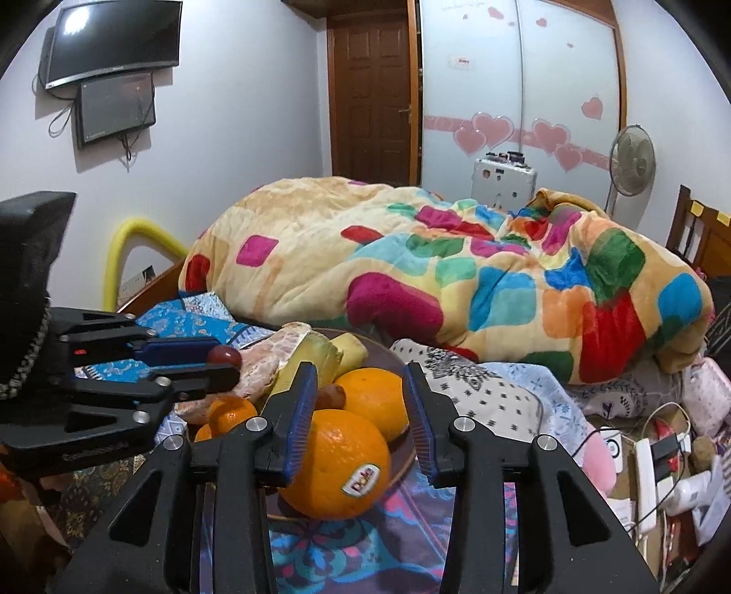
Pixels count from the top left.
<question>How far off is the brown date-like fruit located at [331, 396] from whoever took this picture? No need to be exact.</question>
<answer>about 168 mm</answer>
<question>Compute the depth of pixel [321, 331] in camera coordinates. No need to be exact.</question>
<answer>about 294 mm</answer>
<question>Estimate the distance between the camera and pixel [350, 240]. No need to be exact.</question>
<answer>about 573 mm</answer>
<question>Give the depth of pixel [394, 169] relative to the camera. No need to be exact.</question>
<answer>about 2392 mm</answer>
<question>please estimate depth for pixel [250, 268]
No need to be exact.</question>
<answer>about 553 mm</answer>
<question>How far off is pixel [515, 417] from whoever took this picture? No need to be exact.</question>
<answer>about 205 mm</answer>
